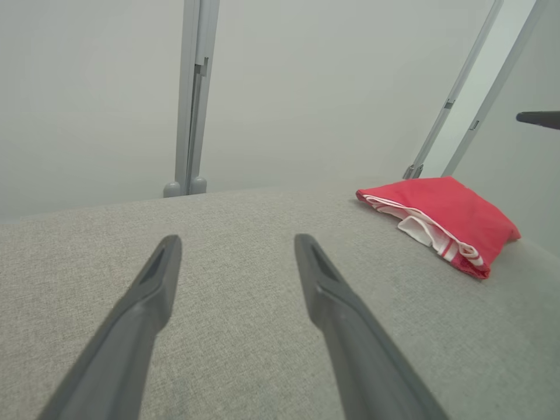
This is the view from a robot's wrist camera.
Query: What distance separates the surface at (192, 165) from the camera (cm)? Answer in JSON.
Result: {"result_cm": 67.6}
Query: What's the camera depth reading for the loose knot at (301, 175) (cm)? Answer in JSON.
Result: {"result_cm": null}
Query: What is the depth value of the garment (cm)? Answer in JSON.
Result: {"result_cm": 39.9}
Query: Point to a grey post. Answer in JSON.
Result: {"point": [191, 99]}
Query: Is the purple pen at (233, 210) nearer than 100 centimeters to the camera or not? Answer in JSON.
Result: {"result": null}
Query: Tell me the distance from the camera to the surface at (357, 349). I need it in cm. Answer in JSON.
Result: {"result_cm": 6.8}
